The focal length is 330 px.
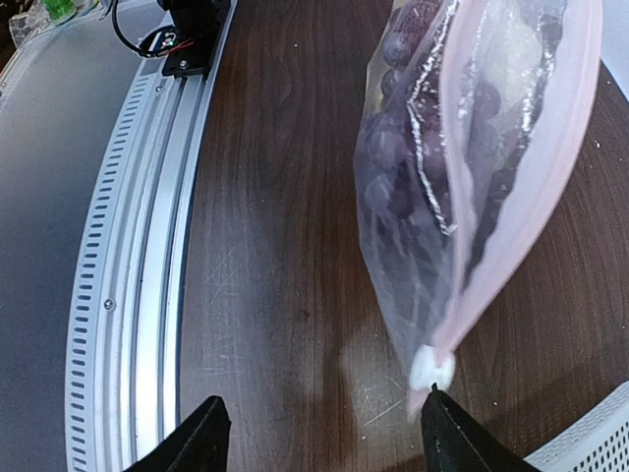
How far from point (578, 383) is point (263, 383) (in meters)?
0.304

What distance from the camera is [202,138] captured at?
0.344 meters

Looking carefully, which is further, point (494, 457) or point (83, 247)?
point (83, 247)

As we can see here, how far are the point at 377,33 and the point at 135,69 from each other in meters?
0.358

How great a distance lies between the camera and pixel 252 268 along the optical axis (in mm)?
287

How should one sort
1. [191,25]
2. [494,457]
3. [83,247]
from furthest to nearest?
[191,25], [83,247], [494,457]

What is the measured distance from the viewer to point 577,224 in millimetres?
302

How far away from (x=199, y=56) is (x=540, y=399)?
55.6 cm

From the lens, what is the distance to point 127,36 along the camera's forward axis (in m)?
0.434

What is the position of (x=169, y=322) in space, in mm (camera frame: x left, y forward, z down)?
(133, 268, 78)

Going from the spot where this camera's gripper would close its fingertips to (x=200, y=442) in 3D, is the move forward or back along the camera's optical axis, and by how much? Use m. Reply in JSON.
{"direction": "back", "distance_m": 0.022}

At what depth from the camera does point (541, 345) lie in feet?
0.839

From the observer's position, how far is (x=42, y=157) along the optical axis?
0.343 meters

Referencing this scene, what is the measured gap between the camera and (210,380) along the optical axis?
251mm

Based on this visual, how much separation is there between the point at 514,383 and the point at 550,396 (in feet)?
0.157

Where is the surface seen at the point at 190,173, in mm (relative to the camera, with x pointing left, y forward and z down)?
(134, 326, -63)

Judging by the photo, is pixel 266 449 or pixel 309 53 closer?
pixel 266 449

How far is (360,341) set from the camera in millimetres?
264

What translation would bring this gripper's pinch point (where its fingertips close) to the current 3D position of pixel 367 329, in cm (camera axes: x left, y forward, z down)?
(-3.8, 17.5, 2.5)

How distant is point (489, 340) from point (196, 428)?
10.55 inches

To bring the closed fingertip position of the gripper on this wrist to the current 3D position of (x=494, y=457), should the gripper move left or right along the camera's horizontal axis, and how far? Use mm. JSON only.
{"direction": "right", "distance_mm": 36}

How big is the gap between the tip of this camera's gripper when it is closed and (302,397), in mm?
173

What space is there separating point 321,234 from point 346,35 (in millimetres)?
303

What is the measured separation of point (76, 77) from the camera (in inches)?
15.92

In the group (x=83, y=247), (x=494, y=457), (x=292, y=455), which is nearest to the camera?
(x=494, y=457)

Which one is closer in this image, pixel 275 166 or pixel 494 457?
pixel 494 457

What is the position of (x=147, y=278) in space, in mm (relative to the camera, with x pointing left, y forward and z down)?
(161, 283, 42)
